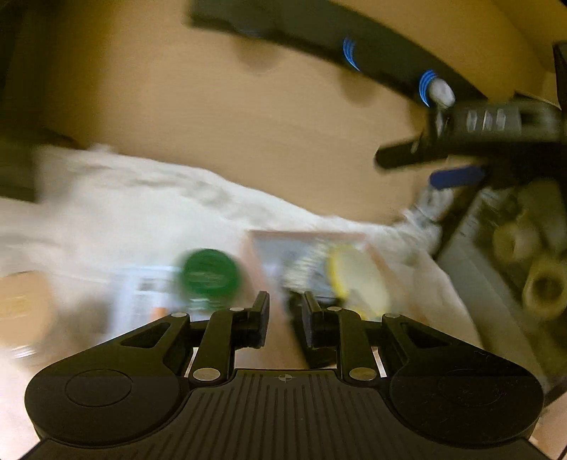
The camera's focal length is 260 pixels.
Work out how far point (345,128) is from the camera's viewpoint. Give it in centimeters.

36.8 centimetres

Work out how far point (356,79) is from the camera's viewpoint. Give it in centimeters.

32.4 centimetres

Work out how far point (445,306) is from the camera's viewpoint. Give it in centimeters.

36.2 centimetres

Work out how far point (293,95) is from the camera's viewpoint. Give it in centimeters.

33.0 centimetres

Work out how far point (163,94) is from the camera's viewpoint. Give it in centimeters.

30.0 centimetres

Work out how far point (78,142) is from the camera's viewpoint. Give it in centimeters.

30.5 centimetres

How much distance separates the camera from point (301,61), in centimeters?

30.1 centimetres

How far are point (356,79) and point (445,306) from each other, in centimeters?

37.7 centimetres

